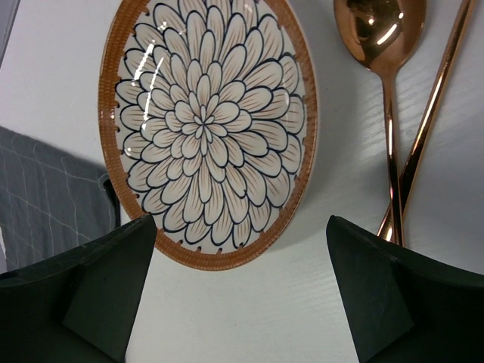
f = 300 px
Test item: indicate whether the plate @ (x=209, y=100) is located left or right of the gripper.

Left, judging by the image.

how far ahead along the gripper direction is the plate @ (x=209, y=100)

102mm forward.

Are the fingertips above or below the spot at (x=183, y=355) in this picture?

In the picture, the fingertips are above the spot at (x=183, y=355).

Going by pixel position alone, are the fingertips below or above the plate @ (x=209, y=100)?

The fingertips appear below the plate @ (x=209, y=100) in the image.

